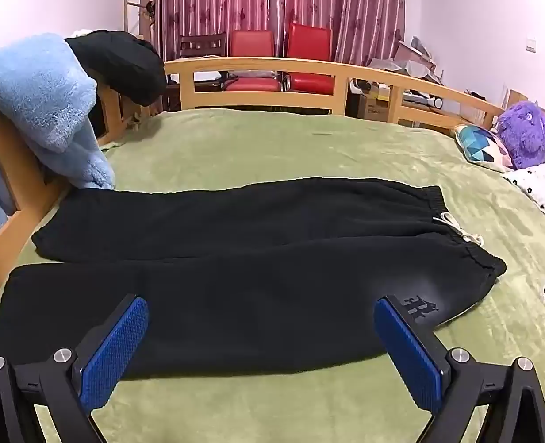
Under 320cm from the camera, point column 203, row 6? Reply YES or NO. YES
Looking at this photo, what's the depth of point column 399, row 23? 187.9cm
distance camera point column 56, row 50 36.3cm
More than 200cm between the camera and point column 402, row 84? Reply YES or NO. NO
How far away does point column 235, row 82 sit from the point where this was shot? 171.7cm
